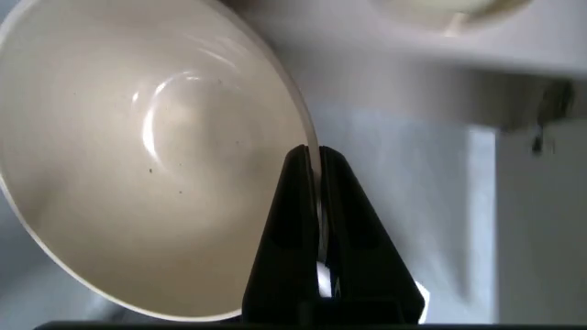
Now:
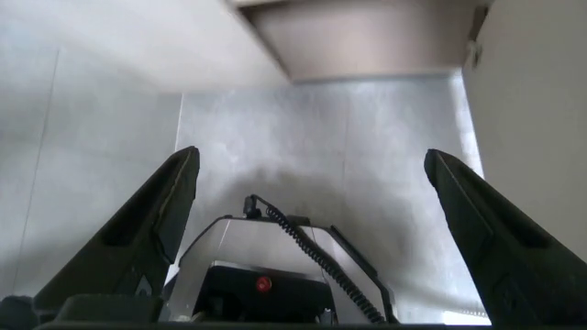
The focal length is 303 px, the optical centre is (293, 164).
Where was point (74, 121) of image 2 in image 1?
out of view
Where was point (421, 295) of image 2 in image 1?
out of view
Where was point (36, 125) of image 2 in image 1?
out of view
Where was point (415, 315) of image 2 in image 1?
out of view
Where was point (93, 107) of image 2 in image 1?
out of view
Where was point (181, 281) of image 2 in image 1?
out of view
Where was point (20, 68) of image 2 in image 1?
out of view
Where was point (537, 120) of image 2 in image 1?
out of view
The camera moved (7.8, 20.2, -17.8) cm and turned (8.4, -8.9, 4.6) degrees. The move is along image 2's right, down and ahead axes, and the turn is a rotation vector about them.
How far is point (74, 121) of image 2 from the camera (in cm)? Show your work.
In image 1: out of view, so can't triangulate
Estimated depth ≈ 67.3 cm
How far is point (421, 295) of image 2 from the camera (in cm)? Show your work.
In image 1: out of view, so can't triangulate
Estimated depth ≈ 71.9 cm
